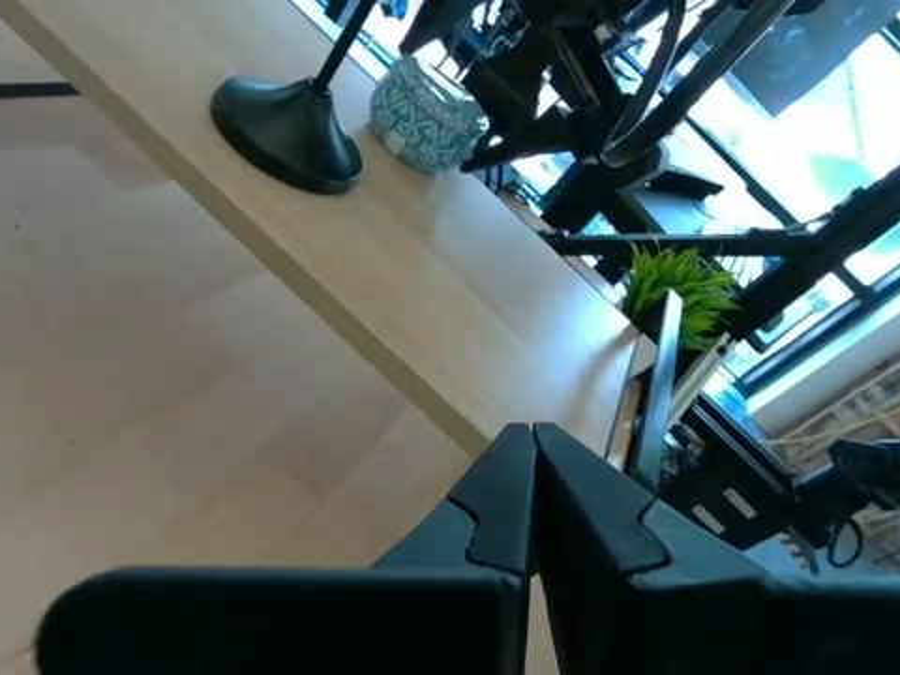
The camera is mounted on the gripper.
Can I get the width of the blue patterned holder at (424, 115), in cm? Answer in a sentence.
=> The physical width of the blue patterned holder at (424, 115) comes out to 5.9 cm.
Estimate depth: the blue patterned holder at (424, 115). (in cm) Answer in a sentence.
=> The range from the camera to the blue patterned holder at (424, 115) is 31.5 cm.
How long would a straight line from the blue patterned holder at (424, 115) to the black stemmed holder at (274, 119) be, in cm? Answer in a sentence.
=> The direct distance between the blue patterned holder at (424, 115) and the black stemmed holder at (274, 119) works out to 9.1 cm.
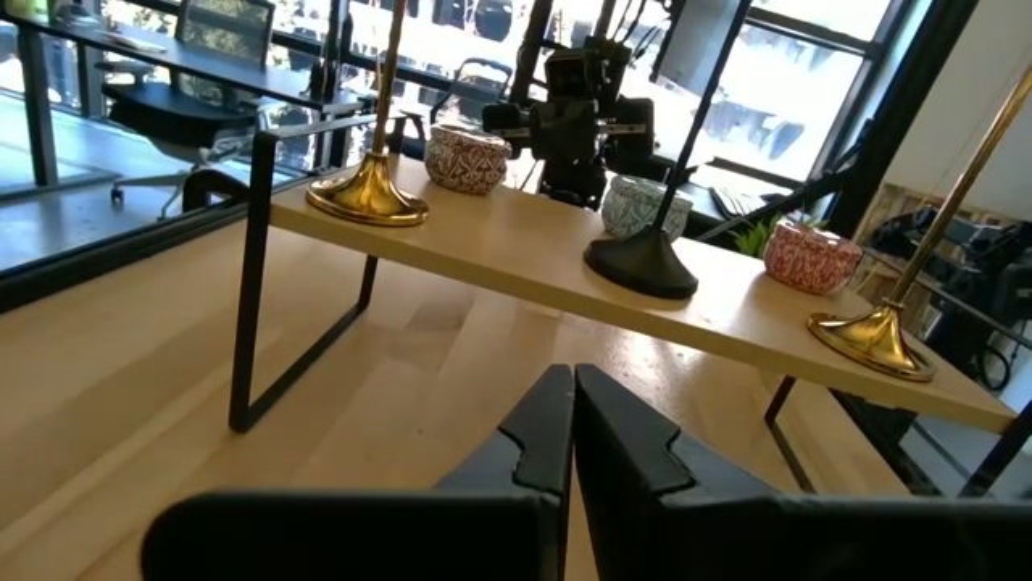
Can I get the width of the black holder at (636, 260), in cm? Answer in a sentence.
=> The physical width of the black holder at (636, 260) comes out to 5.6 cm.
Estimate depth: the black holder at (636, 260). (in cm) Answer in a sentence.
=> The range from the camera to the black holder at (636, 260) is 29.0 cm.
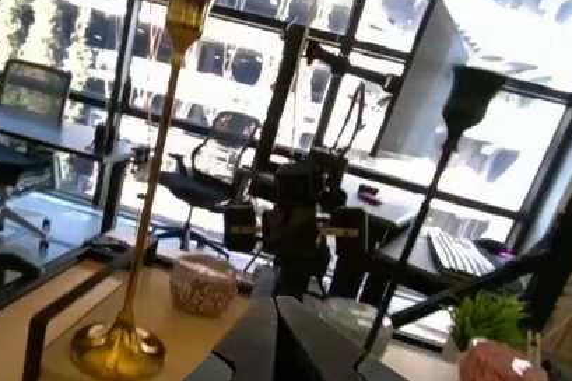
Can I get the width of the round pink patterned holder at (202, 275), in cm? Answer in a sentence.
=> The physical width of the round pink patterned holder at (202, 275) comes out to 5.8 cm.
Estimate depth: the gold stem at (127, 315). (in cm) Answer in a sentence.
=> The range from the camera to the gold stem at (127, 315) is 31.0 cm.
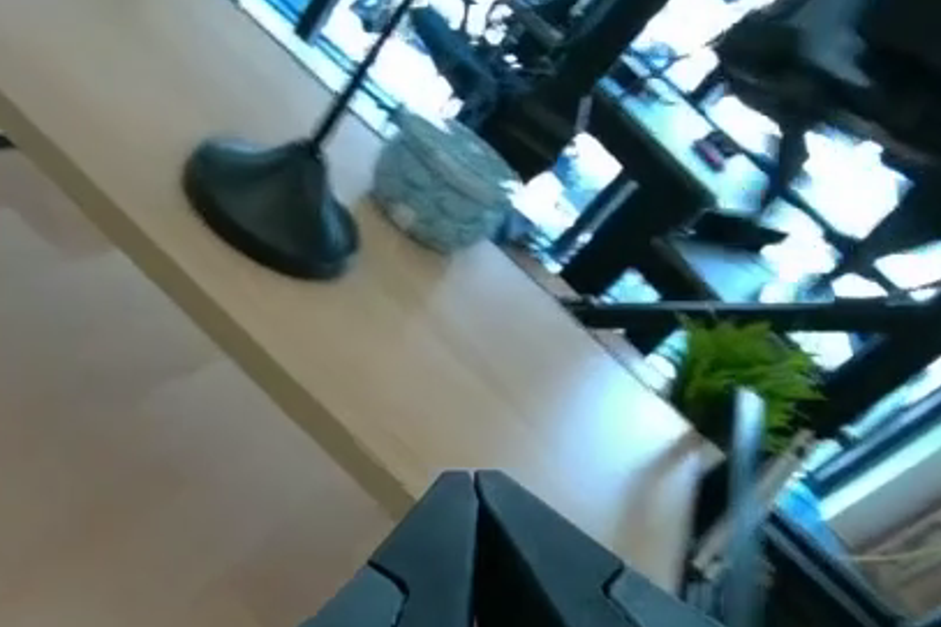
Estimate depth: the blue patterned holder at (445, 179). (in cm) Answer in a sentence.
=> The range from the camera to the blue patterned holder at (445, 179) is 31.5 cm.
